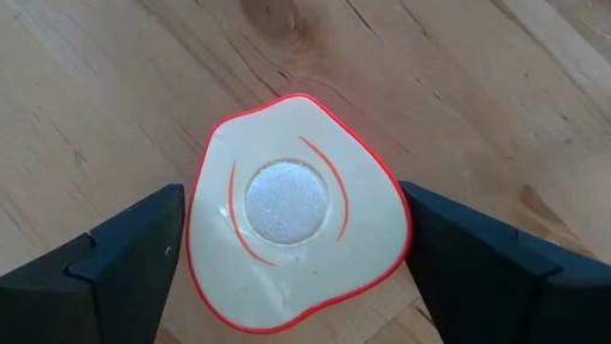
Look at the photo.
What does the fruit slice measure across?
A: 115 millimetres
B: 53 millimetres
B
From this vantage point, how far off is the fruit slice?
A: 94 millimetres
B: 55 millimetres
C: 159 millimetres
A
